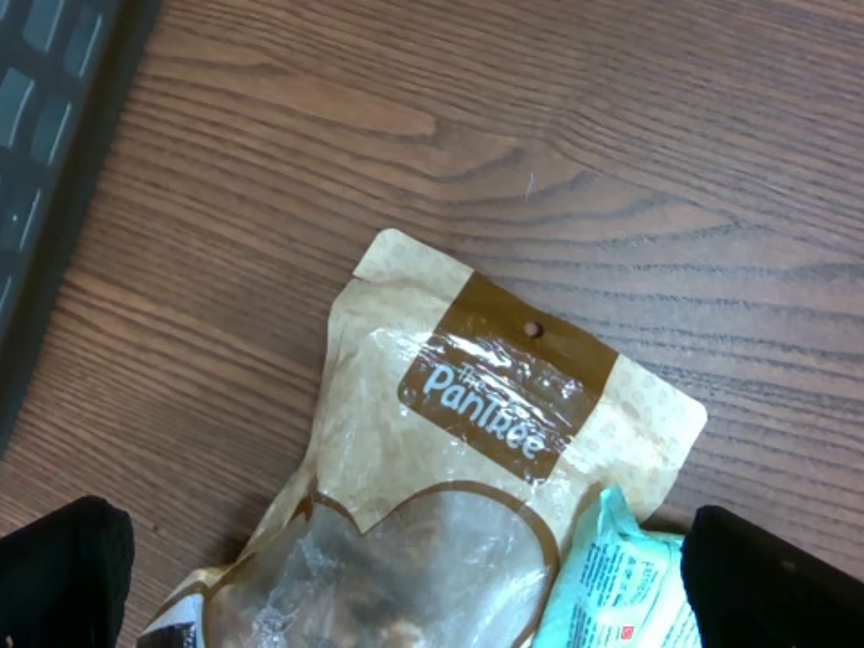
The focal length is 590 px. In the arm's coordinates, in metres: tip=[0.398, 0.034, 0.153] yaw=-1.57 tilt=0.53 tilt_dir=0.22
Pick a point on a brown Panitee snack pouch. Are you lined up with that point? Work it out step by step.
Brown Panitee snack pouch: pixel (490, 416)
Where the gripper would land: (441, 430)
Offset right in the picture ≈ 0.019 m
Offset up in the picture ≈ 0.006 m
Picture right, in the arm's axes = (cos(yaw), sin(yaw)) = (cos(-1.57), sin(-1.57)) = (0.001, -1.000)
Picture up, in the arm's axes = (-sin(yaw), cos(yaw)) = (1.000, 0.001)
Move = offset right * picture right + offset up * picture up = 0.019 * (0.001, -1.000) + 0.006 * (1.000, 0.001) = (0.006, -0.019) m
Goal = tip + move = (0.398, 0.034) + (0.006, -0.019) = (0.404, 0.015) m
Distance to move = sqrt(0.006^2 + (-0.019)^2) = 0.01992 m
Lined up (within 0.02 m)? 0.01992 < 0.02, so yes
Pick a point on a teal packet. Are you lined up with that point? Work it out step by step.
Teal packet: pixel (618, 603)
Where the gripper would land: (441, 430)
Offset right in the picture ≈ 0.065 m
Offset up in the picture ≈ -0.059 m
Picture right, in the arm's axes = (cos(yaw), sin(yaw)) = (cos(-1.57), sin(-1.57)) = (0.001, -1.000)
Picture up, in the arm's axes = (-sin(yaw), cos(yaw)) = (1.000, 0.001)
Move = offset right * picture right + offset up * picture up = 0.065 * (0.001, -1.000) + (-0.059) * (1.000, 0.001) = (-0.059, -0.065) m
Goal = tip + move = (0.398, 0.034) + (-0.059, -0.065) = (0.339, -0.031) m
Distance to move = sqrt((-0.059)^2 + (-0.065)^2) = 0.088 m
Lined up (within 0.02 m)? 0.088 >= 0.02, so no
